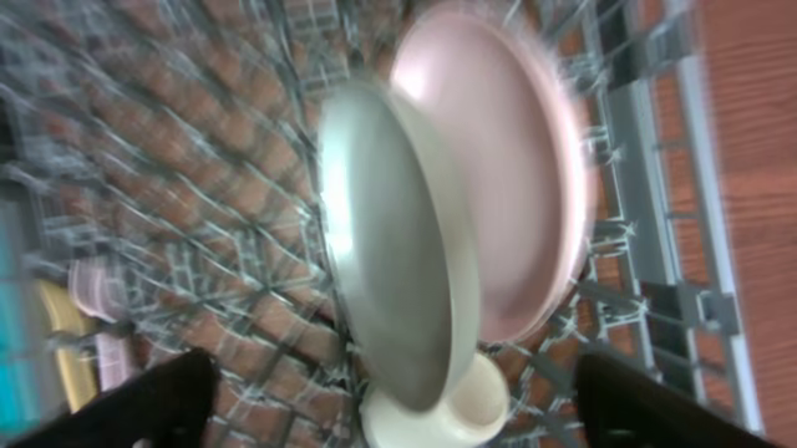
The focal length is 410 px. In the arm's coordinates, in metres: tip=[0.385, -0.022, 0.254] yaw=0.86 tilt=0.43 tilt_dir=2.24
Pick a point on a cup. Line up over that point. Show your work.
Cup: at (463, 422)
Spot straight below the gripper: (372, 272)
Gap right in the image ≈ 0.056 m
Gap up in the image ≈ -0.088 m
Image right, in the arm's axes = (cos(yaw), sin(yaw)) = (cos(0.86), sin(0.86)) = (0.652, 0.758)
Image up, in the arm's axes = (-sin(yaw), cos(yaw)) = (-0.758, 0.652)
Move = gap right × image right + gap up × image up = 0.056 × (0.652, 0.758) + (-0.088) × (-0.758, 0.652) = (0.103, -0.015) m
Target = tip + move = (0.385, -0.022) + (0.103, -0.015) = (0.488, -0.037) m
Length of the move = √(0.103² + (-0.015)²) = 0.104 m
Lined up already (within 0.02 m)? 0.104 ≥ 0.02, so no
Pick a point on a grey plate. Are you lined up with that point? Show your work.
Grey plate: at (396, 218)
Spot straight below the gripper: (372, 272)
Gap right in the image ≈ 0.013 m
Gap up in the image ≈ 0.037 m
Image right, in the arm's axes = (cos(yaw), sin(yaw)) = (cos(0.86), sin(0.86)) = (0.652, 0.758)
Image up, in the arm's axes = (-sin(yaw), cos(yaw)) = (-0.758, 0.652)
Move = gap right × image right + gap up × image up = 0.013 × (0.652, 0.758) + 0.037 × (-0.758, 0.652) = (-0.020, 0.034) m
Target = tip + move = (0.385, -0.022) + (-0.020, 0.034) = (0.365, 0.012) m
Length of the move = √((-0.020)² + 0.034²) = 0.039 m
Lined up (within 0.02 m)? 0.039 ≥ 0.02, so no
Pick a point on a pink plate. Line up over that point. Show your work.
Pink plate: at (477, 79)
Spot straight below the gripper: (372, 272)
Gap right in the image ≈ 0.052 m
Gap up in the image ≈ 0.111 m
Image right, in the arm's axes = (cos(yaw), sin(yaw)) = (cos(0.86), sin(0.86)) = (0.652, 0.758)
Image up, in the arm's axes = (-sin(yaw), cos(yaw)) = (-0.758, 0.652)
Move = gap right × image right + gap up × image up = 0.052 × (0.652, 0.758) + 0.111 × (-0.758, 0.652) = (-0.050, 0.112) m
Target = tip + move = (0.385, -0.022) + (-0.050, 0.112) = (0.335, 0.090) m
Length of the move = √((-0.050)² + 0.112²) = 0.123 m
Lined up already (within 0.02 m)? 0.123 ≥ 0.02, so no
